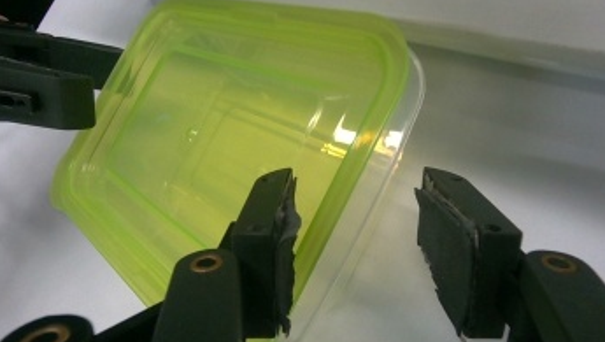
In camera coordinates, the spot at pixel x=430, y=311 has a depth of 12.5 centimetres.
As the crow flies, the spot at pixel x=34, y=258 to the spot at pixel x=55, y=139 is 9.7 centimetres.
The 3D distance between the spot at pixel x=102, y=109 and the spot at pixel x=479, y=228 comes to 17.8 centimetres.
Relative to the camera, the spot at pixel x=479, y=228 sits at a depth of 7.0 centimetres.
